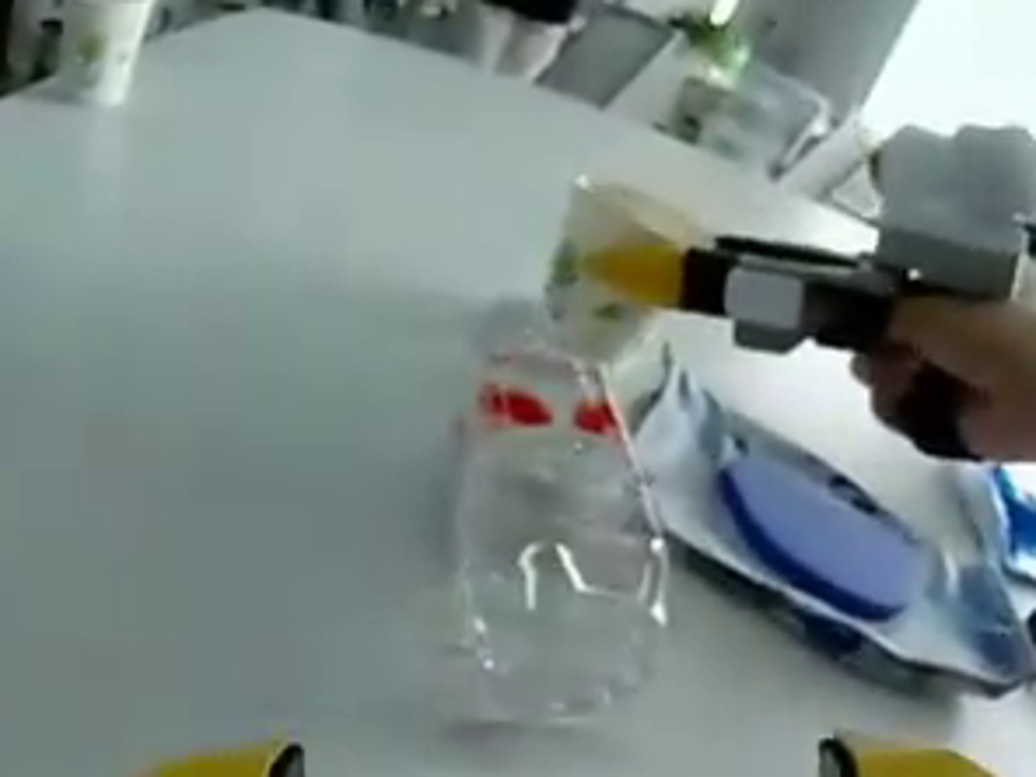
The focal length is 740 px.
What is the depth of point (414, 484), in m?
0.253
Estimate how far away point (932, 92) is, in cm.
341.3
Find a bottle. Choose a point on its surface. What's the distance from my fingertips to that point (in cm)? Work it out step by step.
Where the fingertips would meet: pixel (525, 723), depth ≈ 12.4 cm
Bottle: pixel (558, 537), depth ≈ 19.2 cm
Ahead = object depth - fingertip depth = 19.2 - 12.4 = 6.8 cm
Right of the fingertips ≈ 0.7 cm
Down from the fingertips ≈ -2.4 cm
Straight-line distance = sqrt(ahead^2 + right^2 + down^2) = sqrt(6.8^2 + 0.7^2 + (-2.4)^2) = 7.2 cm
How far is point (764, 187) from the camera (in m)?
1.046
